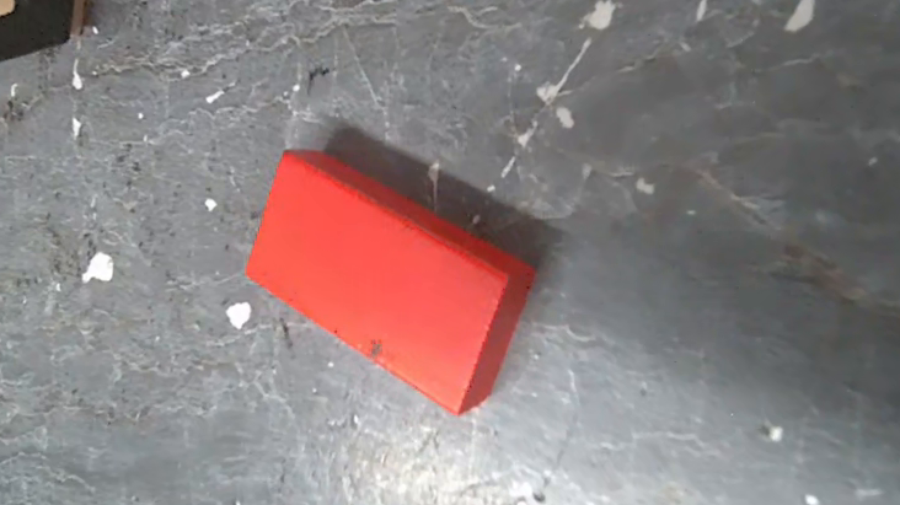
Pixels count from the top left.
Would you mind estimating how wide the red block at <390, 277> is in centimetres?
3.2 centimeters

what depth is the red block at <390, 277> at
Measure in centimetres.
17.1 centimeters

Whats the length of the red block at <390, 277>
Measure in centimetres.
6.1 centimeters

